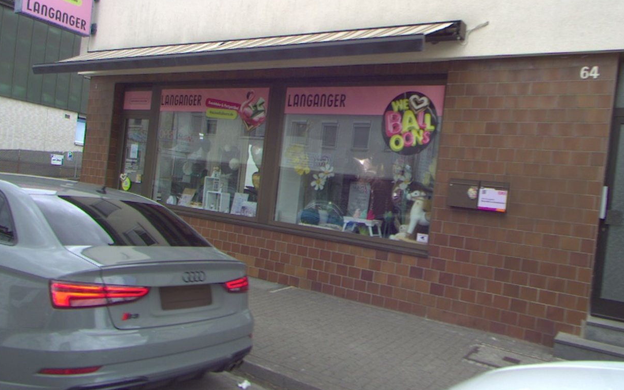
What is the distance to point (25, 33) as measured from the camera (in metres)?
20.8

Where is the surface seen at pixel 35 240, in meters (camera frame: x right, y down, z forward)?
(-1.61, 0.26, 3.12)

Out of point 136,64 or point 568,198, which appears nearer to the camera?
point 568,198

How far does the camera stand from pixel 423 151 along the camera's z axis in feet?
21.2

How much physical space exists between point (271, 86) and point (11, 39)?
1685 cm

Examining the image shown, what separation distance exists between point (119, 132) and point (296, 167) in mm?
4214

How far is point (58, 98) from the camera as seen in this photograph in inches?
863

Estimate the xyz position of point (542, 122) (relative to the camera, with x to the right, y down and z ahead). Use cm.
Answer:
(258, -78, 548)

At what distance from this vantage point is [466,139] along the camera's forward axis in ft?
19.5

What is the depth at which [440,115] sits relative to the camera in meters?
6.33

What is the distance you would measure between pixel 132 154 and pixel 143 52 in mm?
2158

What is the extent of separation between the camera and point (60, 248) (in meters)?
3.16

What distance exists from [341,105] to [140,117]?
4653mm

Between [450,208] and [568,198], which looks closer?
[568,198]

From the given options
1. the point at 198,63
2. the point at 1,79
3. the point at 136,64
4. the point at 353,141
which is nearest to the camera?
the point at 198,63

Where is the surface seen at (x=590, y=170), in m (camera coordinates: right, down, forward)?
(2.95, -0.25, 5.12)

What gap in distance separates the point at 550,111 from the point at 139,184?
24.0 ft

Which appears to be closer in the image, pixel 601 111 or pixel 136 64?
pixel 601 111

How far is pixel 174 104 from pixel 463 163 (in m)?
5.51

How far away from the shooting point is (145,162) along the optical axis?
9.63 metres

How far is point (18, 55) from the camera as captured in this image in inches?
811

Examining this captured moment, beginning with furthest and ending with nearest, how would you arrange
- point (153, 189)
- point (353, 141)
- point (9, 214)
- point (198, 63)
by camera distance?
point (353, 141)
point (153, 189)
point (198, 63)
point (9, 214)

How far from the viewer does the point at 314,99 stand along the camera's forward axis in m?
7.50
